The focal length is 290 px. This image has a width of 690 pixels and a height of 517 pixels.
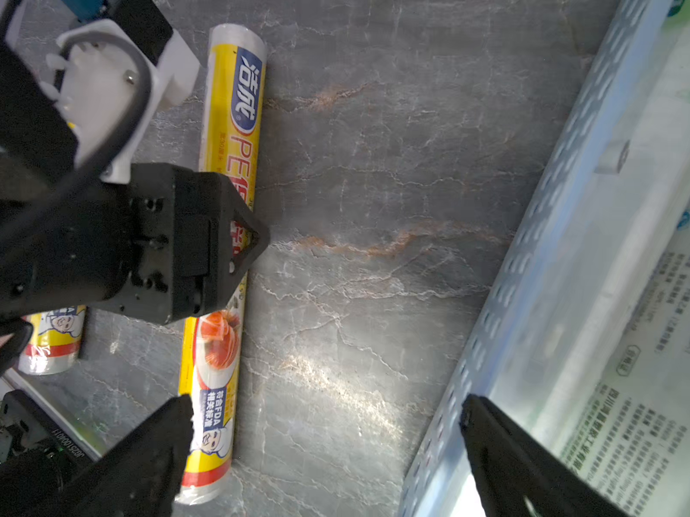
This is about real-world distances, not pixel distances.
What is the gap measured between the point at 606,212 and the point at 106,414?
1.295 ft

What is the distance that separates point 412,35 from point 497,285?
162mm

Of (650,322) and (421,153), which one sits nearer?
(650,322)

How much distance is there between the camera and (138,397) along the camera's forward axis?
250mm

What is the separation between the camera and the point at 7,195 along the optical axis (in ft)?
0.271

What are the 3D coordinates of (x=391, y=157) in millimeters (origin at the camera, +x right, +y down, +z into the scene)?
(31, -64, 198)

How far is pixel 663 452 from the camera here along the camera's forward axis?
12.6cm

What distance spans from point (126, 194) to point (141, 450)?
9.8 centimetres

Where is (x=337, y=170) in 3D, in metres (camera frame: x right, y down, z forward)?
(-0.006, -0.059, 0.207)

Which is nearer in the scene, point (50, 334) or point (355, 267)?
point (355, 267)

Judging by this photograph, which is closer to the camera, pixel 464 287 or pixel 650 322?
pixel 650 322

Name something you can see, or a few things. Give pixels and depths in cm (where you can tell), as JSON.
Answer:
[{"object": "yellow plastic wrap roll", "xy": [233, 112], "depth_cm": 18.8}, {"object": "light-blue basket", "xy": [535, 268]}]

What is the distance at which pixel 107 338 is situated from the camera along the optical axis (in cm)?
26.2

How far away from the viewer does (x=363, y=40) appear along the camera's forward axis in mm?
205

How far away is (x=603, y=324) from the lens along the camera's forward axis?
0.442ft

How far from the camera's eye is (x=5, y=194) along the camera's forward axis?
0.082 m

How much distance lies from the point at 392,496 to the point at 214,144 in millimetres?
246

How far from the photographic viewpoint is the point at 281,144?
219 mm
